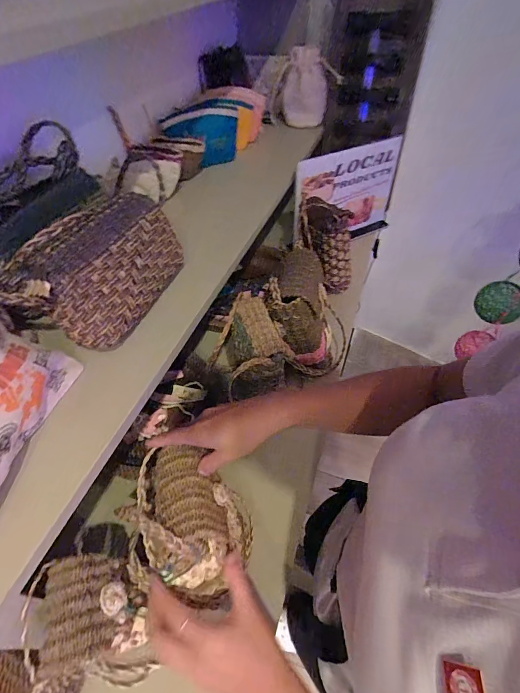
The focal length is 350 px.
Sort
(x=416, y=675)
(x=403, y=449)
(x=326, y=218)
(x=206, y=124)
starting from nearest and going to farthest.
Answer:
(x=416, y=675), (x=403, y=449), (x=326, y=218), (x=206, y=124)

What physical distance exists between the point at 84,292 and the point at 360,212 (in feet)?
2.56

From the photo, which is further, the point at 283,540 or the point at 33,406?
the point at 283,540

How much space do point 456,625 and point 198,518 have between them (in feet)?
0.80

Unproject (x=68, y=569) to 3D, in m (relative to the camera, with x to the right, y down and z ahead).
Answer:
(-0.182, 0.212, 0.333)

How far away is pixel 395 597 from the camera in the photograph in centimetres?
22.7

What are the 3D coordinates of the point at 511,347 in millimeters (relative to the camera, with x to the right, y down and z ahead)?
(738, 4, 1025)

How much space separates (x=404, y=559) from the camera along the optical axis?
0.757 ft

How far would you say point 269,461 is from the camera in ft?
1.79

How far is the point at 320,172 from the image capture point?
0.76 metres

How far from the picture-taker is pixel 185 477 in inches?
15.72

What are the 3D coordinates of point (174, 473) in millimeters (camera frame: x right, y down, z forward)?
(-99, 147, 404)

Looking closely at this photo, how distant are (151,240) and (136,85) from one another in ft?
1.34

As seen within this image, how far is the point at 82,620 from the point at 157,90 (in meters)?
1.07

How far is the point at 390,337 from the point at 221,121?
4.779ft

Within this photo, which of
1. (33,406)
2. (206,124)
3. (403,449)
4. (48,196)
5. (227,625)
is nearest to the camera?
(403,449)

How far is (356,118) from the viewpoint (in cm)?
94.5

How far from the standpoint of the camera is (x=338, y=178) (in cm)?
81.2

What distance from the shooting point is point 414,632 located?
20.5 cm

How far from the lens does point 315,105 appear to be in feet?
2.93

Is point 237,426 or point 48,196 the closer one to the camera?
point 237,426

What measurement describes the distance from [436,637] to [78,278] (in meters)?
0.42
